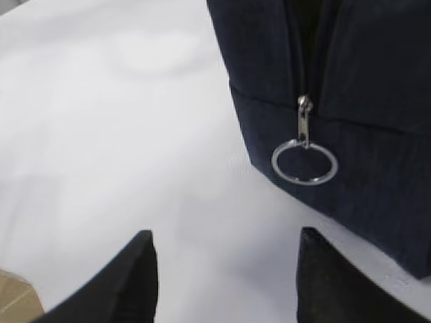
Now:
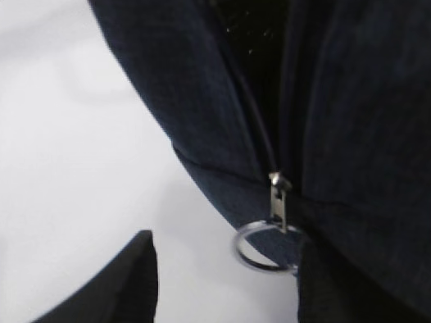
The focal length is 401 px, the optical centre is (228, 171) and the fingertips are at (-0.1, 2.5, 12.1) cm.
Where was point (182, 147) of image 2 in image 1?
[238, 83]
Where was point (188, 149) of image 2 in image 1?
[242, 85]
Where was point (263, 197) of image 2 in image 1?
[292, 120]
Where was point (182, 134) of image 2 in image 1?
[242, 70]
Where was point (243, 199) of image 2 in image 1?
[277, 123]
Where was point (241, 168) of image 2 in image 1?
[278, 96]
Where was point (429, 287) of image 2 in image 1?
[396, 182]
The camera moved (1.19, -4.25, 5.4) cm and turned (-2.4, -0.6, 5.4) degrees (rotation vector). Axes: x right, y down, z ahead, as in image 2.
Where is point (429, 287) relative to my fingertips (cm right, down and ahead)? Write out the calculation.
Match in image 1: (396, 182)
Lens distortion: small
Without the rotation = (396, 182) rotated by (2.4, 0.6, -5.4) degrees = (401, 149)
Shift in y = 149 - 287 = -138 px
Pixels from centre = 149 - 171 = -22 px
Depth = (focal length * move down - pixels from centre * move ahead) / shift = (401 * (-4.25) - (-22) * 5.4) / (-138) = (-1704.25 - (-118.8)) / (-138) = -1585.45 / (-138) = 11.5 cm
Right of the camera = (x - centre x) * depth / focal length = (429 - 228) * 11.5 / 401 = 5.8 cm
Down from the camera = (y - centre y) * depth / focal length = (287 - 171) * 11.5 / 401 = 3.3 cm
Offset = (right, down, depth) - fingertips = (5.8, 3.3, 11.5) - (-0.1, 2.5, 12.1) = (5.9, 0.8, -0.6) cm
Between the fingers? no
